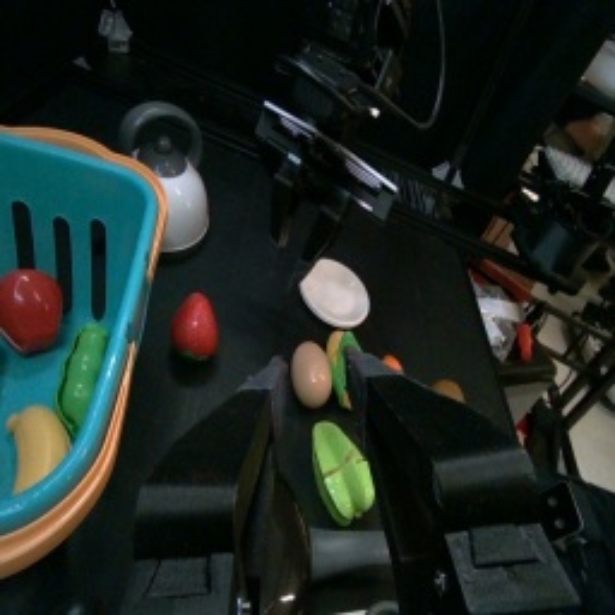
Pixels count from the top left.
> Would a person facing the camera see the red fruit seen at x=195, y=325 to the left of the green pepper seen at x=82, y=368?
Yes.
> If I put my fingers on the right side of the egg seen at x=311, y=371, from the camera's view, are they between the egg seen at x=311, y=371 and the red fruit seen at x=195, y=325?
No.
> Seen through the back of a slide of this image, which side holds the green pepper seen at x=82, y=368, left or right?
Right.
